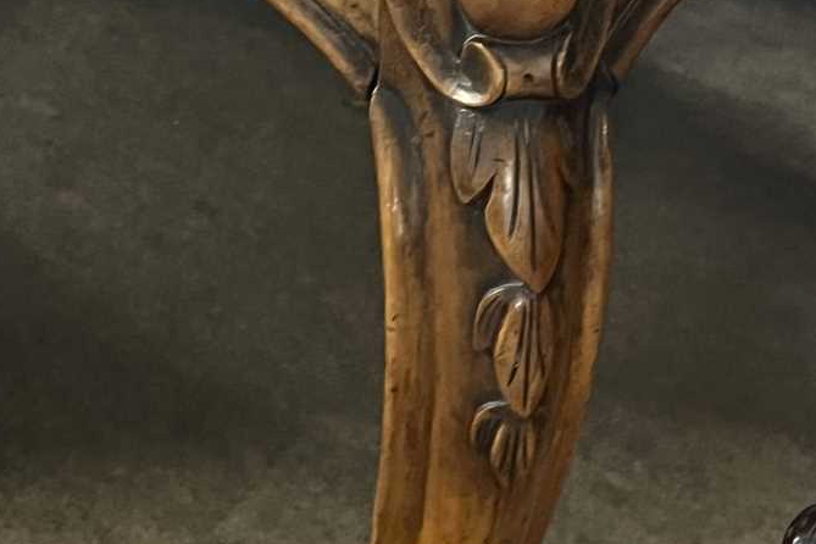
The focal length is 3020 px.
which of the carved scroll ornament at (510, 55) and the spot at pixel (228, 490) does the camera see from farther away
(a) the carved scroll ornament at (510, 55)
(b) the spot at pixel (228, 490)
b
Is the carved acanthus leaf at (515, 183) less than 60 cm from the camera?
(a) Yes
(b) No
b
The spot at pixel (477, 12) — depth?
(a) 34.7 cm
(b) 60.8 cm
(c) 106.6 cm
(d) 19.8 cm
c
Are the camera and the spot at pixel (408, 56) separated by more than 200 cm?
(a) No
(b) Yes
a
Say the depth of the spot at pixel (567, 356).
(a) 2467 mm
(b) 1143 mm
b
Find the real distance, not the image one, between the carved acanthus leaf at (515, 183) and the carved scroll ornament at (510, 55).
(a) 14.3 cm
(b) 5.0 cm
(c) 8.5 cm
b
